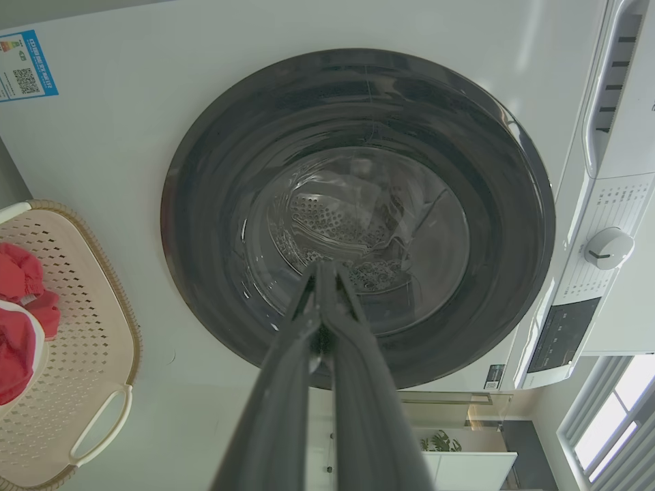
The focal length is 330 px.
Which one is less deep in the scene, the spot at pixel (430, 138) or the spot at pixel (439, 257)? spot at pixel (430, 138)
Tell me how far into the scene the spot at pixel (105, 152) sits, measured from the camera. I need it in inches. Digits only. 16.2
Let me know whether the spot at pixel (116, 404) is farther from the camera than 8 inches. Yes
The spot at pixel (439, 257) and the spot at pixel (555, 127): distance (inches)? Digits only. 8.0
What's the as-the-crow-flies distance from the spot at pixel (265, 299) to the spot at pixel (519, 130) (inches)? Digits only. 15.8
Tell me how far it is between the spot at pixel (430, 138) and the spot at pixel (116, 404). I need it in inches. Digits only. 22.0
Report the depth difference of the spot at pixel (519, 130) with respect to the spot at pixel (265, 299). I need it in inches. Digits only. -5.8
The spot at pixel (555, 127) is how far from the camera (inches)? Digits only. 15.5
